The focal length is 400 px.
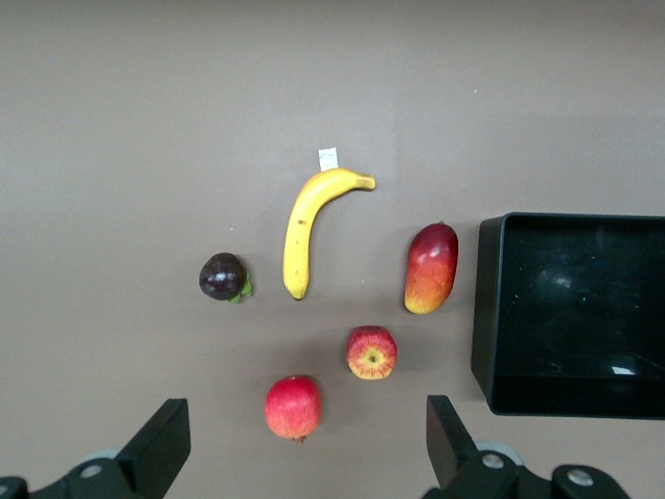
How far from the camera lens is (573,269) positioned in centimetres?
55.3

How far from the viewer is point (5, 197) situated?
557mm

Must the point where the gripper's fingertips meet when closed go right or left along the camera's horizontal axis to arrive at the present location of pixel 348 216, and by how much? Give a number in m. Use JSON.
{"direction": "right", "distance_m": 0.028}

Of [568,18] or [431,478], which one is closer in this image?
[568,18]

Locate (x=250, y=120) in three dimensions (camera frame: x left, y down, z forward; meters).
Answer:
(0.114, -0.180, 0.541)

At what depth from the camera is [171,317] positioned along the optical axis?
1.873 feet

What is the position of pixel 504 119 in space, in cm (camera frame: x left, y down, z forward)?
(-22.5, -18.0, 53.5)

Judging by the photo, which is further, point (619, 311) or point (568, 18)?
point (619, 311)

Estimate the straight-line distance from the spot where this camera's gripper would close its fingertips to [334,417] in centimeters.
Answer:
45.2

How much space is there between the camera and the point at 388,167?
21.45 inches

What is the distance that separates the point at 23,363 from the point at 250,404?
33.7 centimetres

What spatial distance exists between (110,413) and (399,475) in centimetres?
43.5

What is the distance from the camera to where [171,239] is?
55.9 cm

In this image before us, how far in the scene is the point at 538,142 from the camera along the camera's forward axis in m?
0.538

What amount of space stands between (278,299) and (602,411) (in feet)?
1.395

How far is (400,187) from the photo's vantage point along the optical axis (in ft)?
1.795

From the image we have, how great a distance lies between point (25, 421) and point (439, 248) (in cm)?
64.6

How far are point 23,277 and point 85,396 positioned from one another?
0.635 feet

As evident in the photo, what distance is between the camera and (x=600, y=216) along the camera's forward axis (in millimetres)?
456

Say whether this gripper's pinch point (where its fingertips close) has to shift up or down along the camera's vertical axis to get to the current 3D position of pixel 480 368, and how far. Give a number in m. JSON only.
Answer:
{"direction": "down", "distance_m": 0.086}

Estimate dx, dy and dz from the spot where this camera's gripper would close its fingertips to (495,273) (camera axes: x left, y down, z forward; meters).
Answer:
(-0.197, -0.039, 0.306)

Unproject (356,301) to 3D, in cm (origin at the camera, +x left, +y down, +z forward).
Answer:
(-3.0, 6.7, 56.4)

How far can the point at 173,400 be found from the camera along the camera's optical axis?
0.148m

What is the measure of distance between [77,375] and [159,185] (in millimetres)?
305
